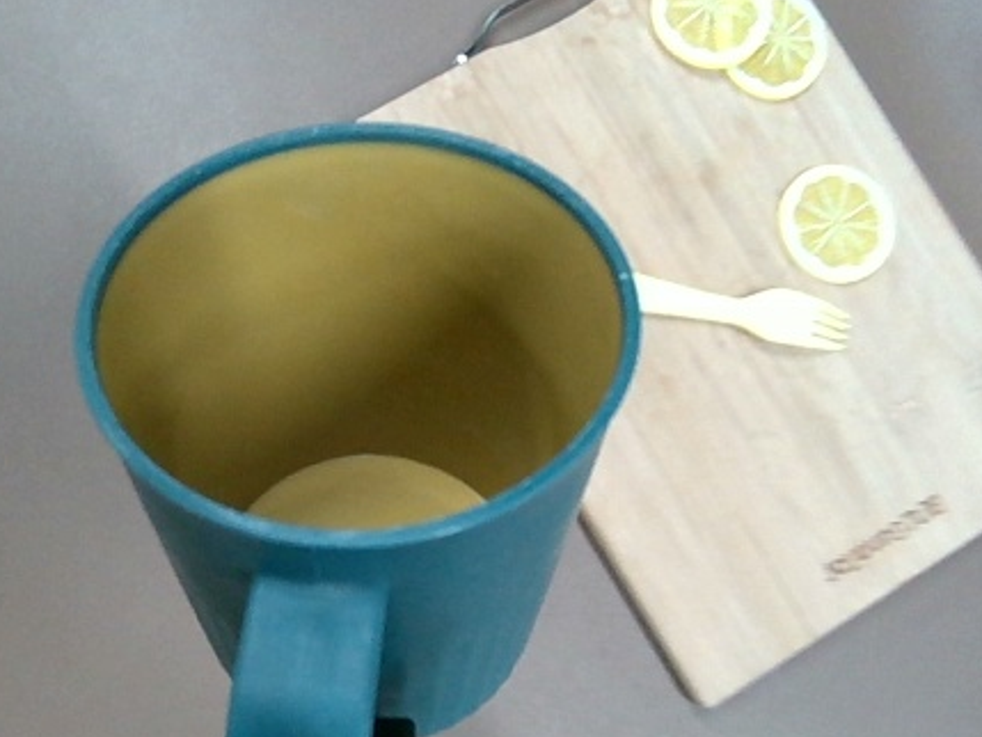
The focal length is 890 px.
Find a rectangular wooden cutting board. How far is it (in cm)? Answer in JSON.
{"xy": [774, 486], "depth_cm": 42.8}
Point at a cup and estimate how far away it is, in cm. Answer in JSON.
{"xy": [358, 333], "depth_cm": 18.5}
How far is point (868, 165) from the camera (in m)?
0.442
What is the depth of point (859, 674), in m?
0.435
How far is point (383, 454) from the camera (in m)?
0.220
